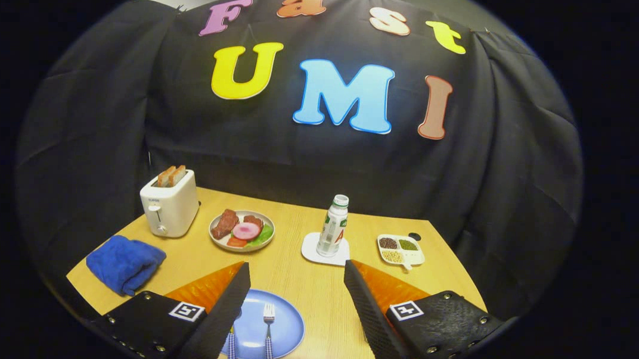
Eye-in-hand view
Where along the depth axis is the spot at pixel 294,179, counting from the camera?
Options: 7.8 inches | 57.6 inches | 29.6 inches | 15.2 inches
29.6 inches
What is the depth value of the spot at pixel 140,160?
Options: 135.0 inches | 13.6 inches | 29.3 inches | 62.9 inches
29.3 inches
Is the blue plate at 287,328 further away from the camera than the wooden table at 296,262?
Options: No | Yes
No
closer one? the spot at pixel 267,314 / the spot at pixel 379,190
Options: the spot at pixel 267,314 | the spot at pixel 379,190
the spot at pixel 267,314
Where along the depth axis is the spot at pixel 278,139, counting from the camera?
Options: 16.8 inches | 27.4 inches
27.4 inches
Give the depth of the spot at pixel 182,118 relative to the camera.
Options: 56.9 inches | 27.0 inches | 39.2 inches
27.0 inches
